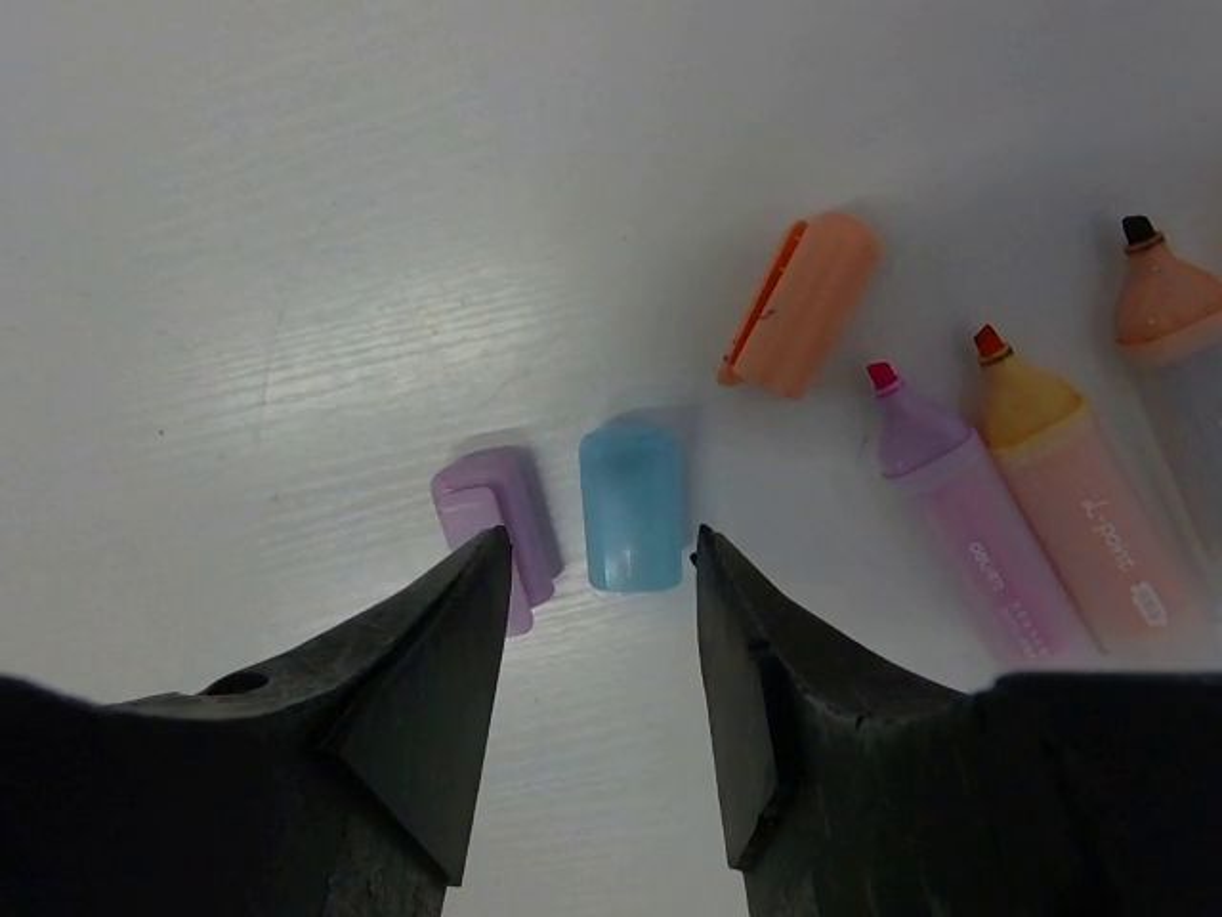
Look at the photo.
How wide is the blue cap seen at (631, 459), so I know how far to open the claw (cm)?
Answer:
2.4
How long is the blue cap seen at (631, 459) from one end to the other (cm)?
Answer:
4.1
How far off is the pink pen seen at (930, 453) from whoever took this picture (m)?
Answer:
0.173
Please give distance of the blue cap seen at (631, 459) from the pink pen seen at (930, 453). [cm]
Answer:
6.9
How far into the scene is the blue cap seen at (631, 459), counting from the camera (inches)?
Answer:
7.0
